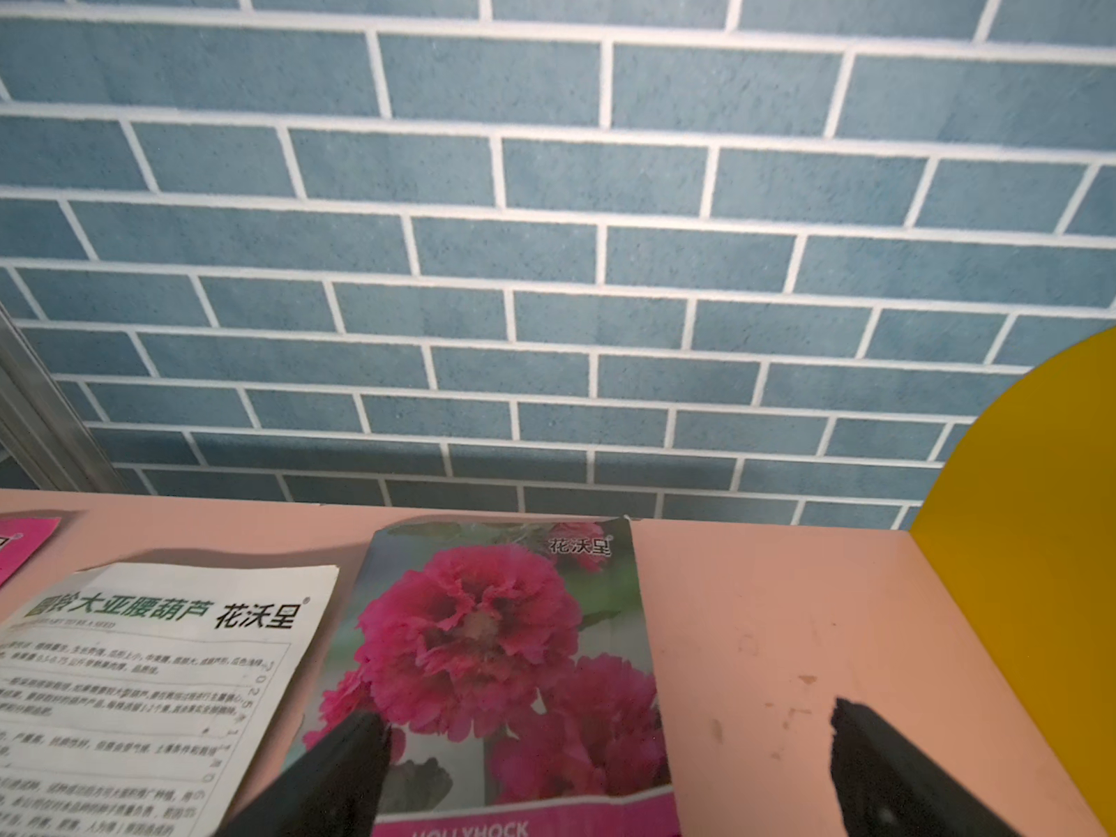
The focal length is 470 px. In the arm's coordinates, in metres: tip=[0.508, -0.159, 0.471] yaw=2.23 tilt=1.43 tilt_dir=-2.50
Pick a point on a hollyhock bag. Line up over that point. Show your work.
Hollyhock bag: pixel (489, 640)
Spot straight below the gripper: (592, 829)
Gap right in the image ≈ -0.039 m
Gap up in the image ≈ 0.053 m
Image right, in the arm's axes = (cos(yaw), sin(yaw)) = (cos(2.23), sin(2.23)) = (-0.612, 0.790)
Image up, in the arm's axes = (-sin(yaw), cos(yaw)) = (-0.790, -0.612)
Move = gap right · image right + gap up · image up = -0.039 · (-0.612, 0.790) + 0.053 · (-0.790, -0.612) = (-0.018, -0.063) m
Goal = tip + move = (0.508, -0.159) + (-0.018, -0.063) = (0.490, -0.222) m
Distance to move = √((-0.018)² + (-0.063)²) = 0.066 m
Already lined up (within 0.02 m)? 0.066 ≥ 0.02, so no
